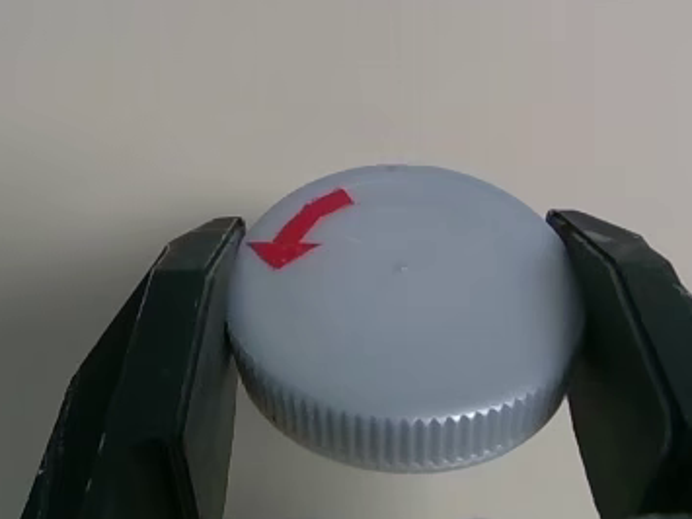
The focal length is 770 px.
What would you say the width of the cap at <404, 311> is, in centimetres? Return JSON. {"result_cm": 4.7}
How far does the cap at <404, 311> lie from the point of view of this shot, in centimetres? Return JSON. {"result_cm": 10.2}
